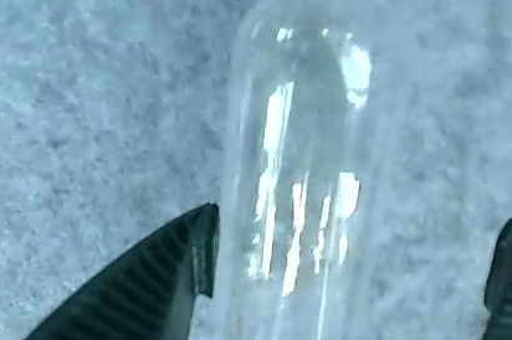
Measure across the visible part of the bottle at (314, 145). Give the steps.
Physical size ≈ 4.6 cm
Edges: (226, 138), (389, 151)
Size in pixels = √((389 - 226)² + (151 - 138)²) = 164 px
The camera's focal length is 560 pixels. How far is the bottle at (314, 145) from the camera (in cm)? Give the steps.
Depth = focal length · physical size / size in pixels = 560 · 4.6 / 164 = 15.7 cm
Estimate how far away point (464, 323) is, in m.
0.182
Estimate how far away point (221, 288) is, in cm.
17.7
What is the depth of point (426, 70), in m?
0.151
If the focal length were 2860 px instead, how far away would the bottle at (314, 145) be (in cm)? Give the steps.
Depth = focal length · physical size / size in pixels = 2860 · 4.6 / 164 = 80.2 cm
